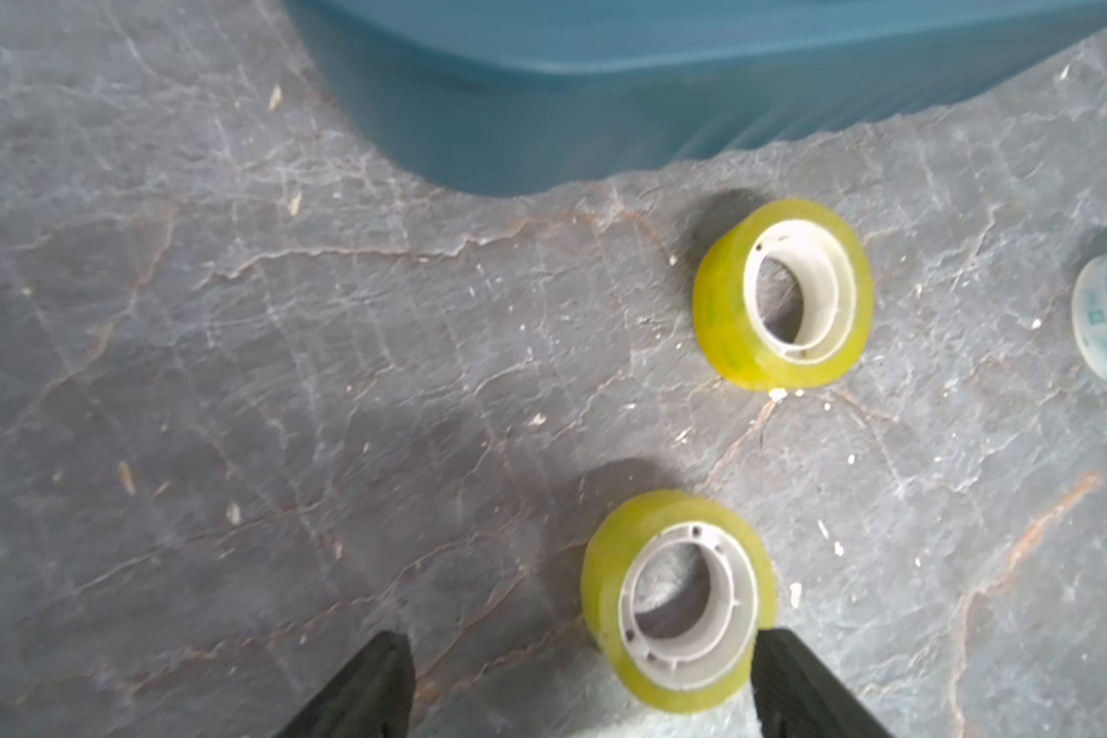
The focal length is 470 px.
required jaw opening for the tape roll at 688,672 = 4.5 cm
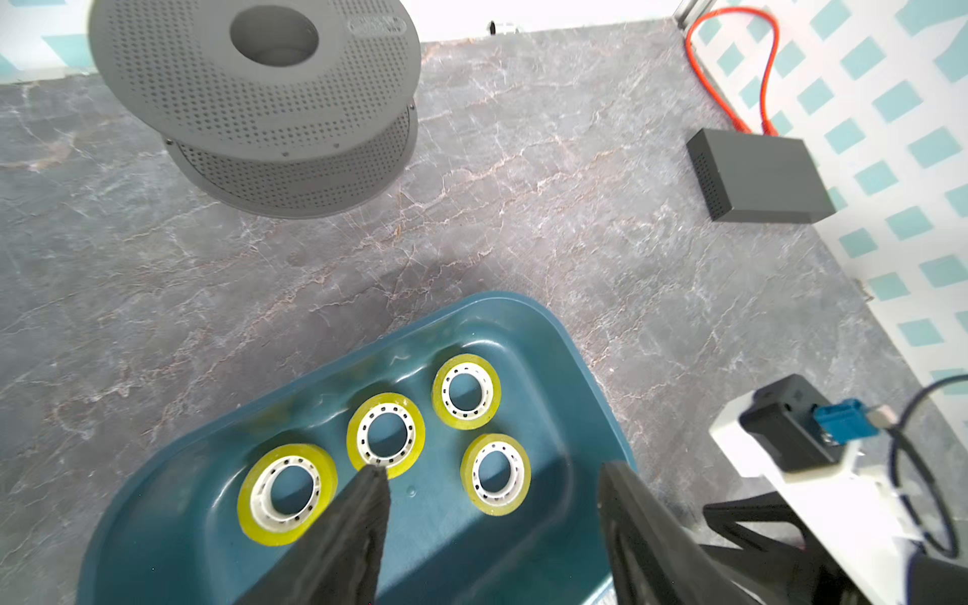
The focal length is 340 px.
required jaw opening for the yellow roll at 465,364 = 4.8 cm
